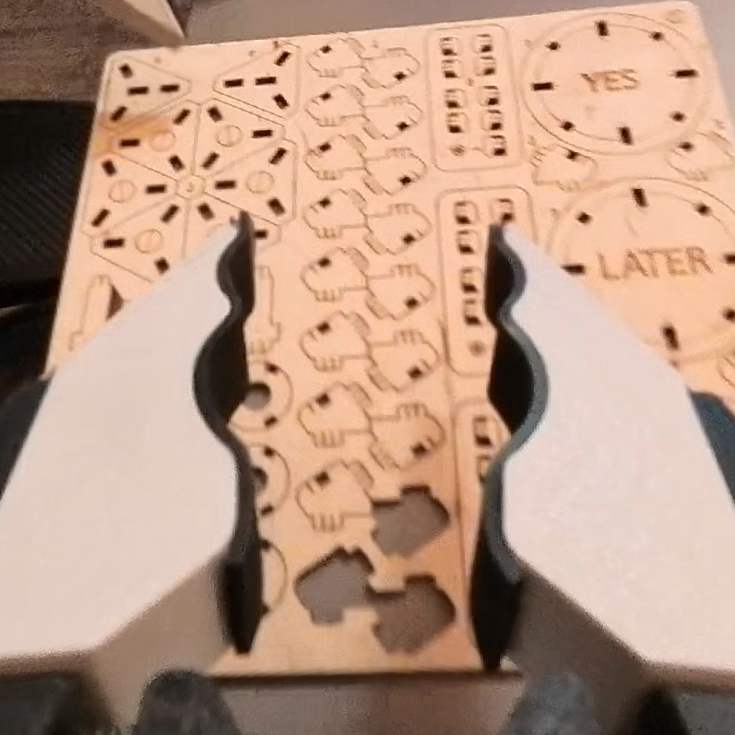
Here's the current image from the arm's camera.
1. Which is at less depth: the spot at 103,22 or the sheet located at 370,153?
sheet located at 370,153
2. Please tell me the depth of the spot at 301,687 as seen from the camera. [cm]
16.5
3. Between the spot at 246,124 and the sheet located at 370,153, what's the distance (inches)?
1.6
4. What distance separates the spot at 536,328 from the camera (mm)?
102
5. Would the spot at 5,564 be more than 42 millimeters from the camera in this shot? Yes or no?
yes
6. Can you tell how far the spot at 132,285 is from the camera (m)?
0.200
